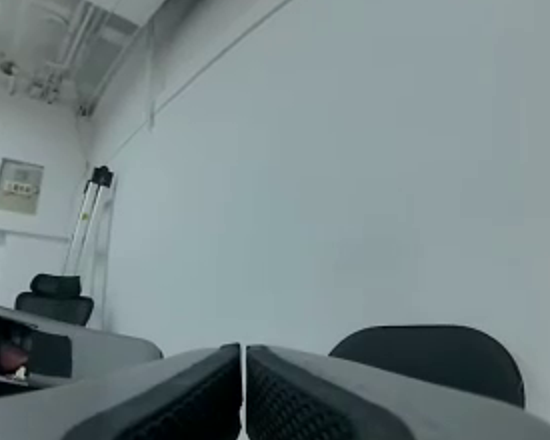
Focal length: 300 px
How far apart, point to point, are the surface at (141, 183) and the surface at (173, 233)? 0.57m
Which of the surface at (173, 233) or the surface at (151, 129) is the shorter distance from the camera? the surface at (173, 233)
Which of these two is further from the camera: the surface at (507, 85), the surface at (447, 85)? the surface at (447, 85)
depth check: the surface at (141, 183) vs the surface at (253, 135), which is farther the surface at (141, 183)
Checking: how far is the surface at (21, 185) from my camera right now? 2.35m
